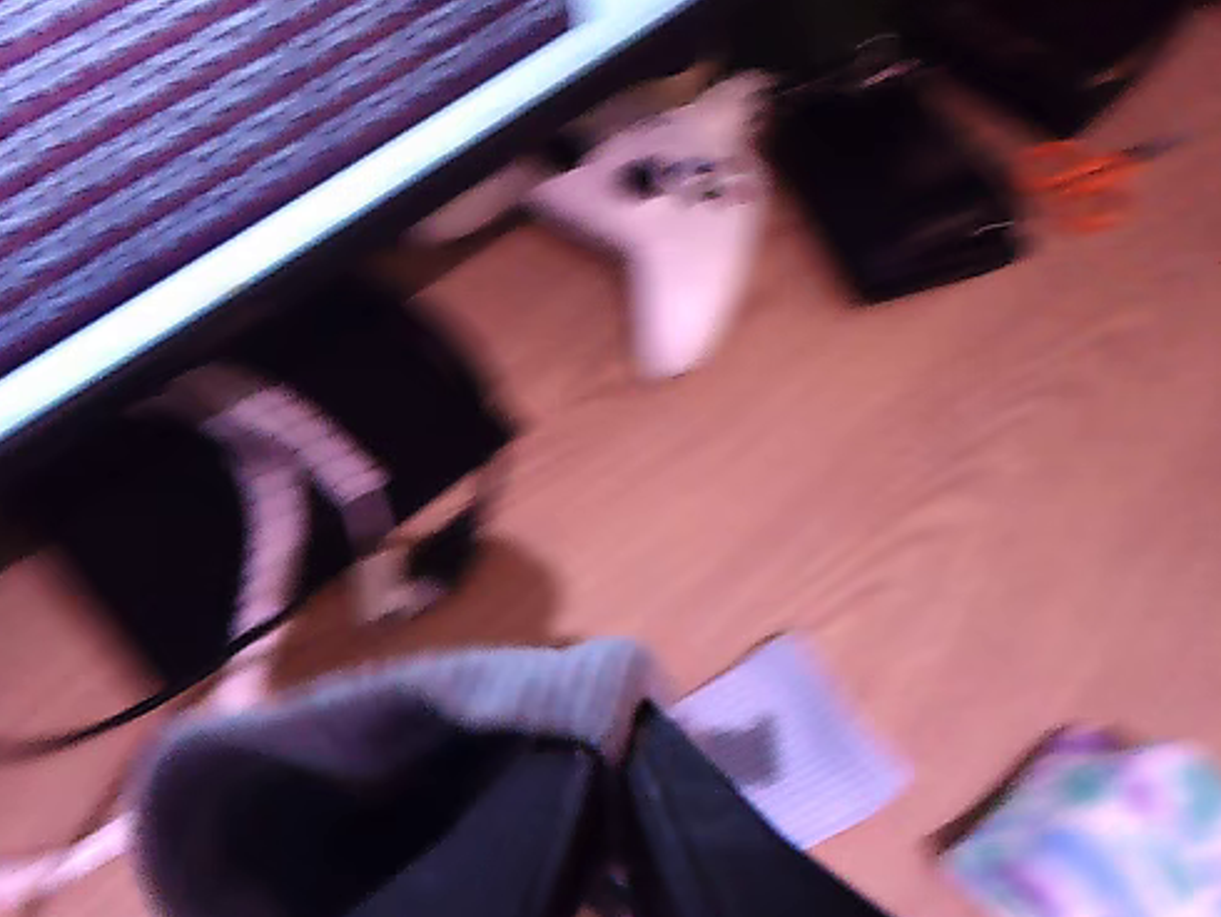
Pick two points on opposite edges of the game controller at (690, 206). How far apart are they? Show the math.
Real size ≈ 8.7 cm
Edges: (636, 125), (744, 286)
Size in pixels = √((744 - 636)² + (286 - 125)²) = 194 px
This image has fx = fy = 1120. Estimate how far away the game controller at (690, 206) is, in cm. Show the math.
Depth = focal length × real size / size in pixels = 1120 × 8.7 / 194 = 50.2 cm
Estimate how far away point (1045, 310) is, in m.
0.508
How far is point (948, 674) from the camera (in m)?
0.426
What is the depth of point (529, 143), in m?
0.414
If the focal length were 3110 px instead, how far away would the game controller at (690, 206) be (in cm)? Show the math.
Depth = focal length × real size / size in pixels = 3110 × 8.7 / 194 = 139.5 cm
